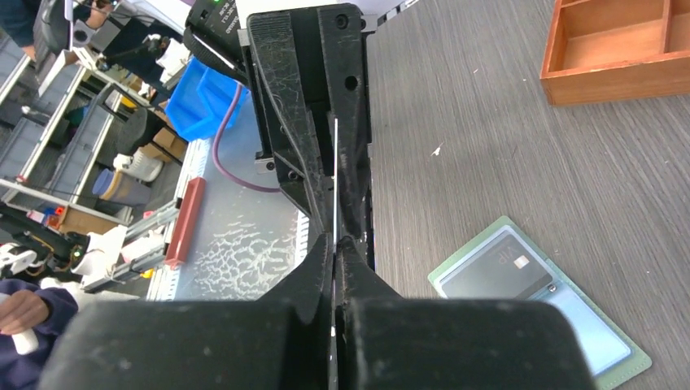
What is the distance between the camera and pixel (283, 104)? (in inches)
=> 7.0 inches.
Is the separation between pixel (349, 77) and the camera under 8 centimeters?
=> No.
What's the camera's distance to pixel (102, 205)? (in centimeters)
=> 359.8 centimeters.
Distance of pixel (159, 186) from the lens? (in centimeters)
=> 339.8 centimeters.
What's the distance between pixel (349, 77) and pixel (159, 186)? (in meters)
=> 3.667 meters.
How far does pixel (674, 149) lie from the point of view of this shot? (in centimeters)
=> 29.2 centimeters.
